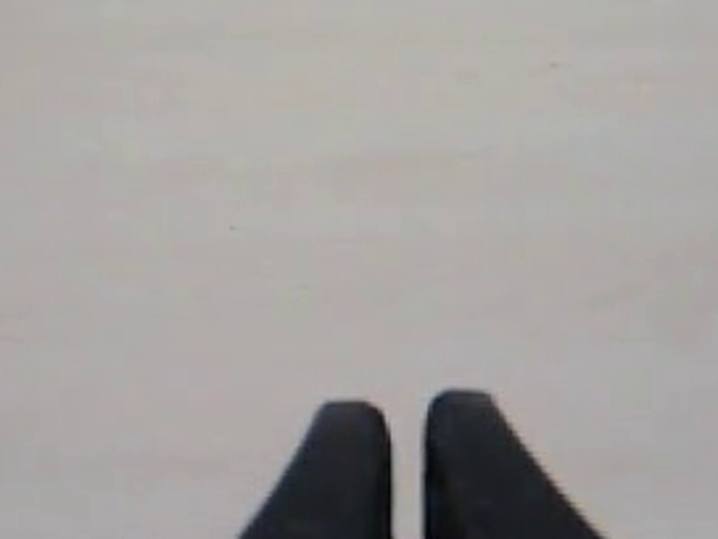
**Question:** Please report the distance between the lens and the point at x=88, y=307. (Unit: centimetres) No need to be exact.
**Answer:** 43 cm or so.

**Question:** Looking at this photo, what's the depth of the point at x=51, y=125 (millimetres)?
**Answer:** It's about 525 mm away.

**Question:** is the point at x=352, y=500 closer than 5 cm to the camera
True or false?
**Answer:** false

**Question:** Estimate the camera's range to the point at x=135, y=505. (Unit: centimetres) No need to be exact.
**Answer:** The point at x=135, y=505 sits about 36 cm away.

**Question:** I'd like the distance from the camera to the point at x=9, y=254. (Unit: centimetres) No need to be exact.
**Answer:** It's about 46 cm away.

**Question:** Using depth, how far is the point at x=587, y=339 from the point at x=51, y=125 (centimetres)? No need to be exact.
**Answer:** I'd say 24 cm.

